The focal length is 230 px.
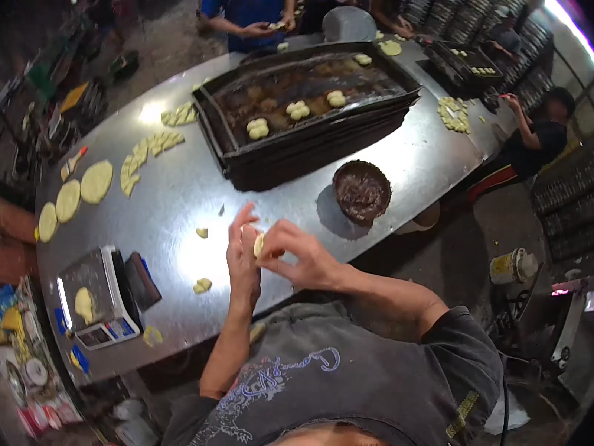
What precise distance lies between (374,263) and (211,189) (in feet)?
4.668

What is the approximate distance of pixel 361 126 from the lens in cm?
78.8

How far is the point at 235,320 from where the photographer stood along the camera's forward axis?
0.337m

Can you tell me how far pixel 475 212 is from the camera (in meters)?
1.692

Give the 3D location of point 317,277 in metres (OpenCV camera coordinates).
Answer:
(0.030, 0.078, 0.321)

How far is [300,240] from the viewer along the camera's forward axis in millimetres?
307

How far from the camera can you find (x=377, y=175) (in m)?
0.770

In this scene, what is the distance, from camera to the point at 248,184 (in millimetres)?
743

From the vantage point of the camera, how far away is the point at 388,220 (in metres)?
0.776

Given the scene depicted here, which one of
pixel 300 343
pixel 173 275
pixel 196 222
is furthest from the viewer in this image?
pixel 196 222

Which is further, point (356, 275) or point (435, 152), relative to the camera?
point (435, 152)

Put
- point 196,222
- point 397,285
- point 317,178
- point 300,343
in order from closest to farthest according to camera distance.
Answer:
point 300,343
point 397,285
point 196,222
point 317,178

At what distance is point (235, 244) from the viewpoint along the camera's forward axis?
353 millimetres

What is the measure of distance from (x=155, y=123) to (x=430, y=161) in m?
1.248

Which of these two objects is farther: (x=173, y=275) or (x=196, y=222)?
(x=196, y=222)

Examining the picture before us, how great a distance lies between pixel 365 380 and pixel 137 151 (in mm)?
1072

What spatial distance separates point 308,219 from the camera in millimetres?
757

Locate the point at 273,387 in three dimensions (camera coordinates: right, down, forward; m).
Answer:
(-0.026, 0.191, 0.215)

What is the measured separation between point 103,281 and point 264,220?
592 mm

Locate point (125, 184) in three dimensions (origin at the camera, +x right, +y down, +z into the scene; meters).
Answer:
(-0.700, -0.165, 0.732)

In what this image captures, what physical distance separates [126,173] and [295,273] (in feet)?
2.853

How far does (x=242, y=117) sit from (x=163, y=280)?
0.611 meters
